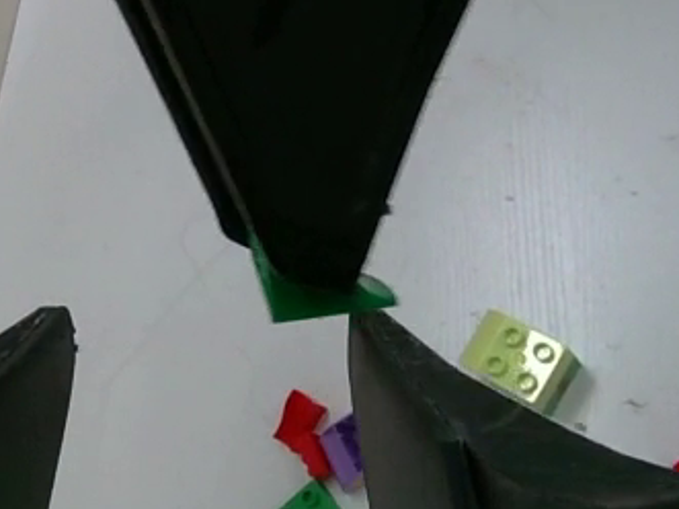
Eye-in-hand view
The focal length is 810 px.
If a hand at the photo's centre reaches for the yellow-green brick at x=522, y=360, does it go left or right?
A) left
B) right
B
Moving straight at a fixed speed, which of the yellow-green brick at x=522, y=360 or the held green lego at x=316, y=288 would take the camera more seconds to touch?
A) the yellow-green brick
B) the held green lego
A
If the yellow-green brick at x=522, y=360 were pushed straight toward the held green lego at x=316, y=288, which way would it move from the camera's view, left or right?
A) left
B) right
A
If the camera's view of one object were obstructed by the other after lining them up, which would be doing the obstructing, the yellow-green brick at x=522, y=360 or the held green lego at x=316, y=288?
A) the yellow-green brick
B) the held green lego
B
